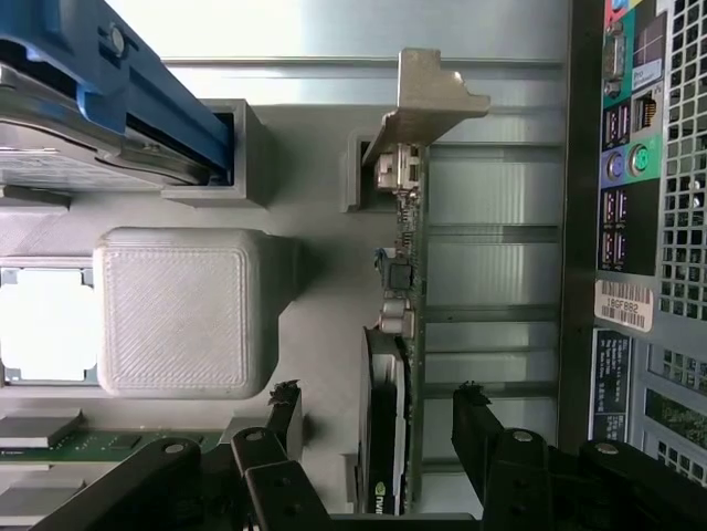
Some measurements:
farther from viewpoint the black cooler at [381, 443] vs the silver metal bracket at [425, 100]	The black cooler
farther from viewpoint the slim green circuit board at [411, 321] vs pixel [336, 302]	Pixel [336, 302]
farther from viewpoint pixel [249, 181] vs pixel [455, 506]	Pixel [455, 506]
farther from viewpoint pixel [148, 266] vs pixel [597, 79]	Pixel [597, 79]
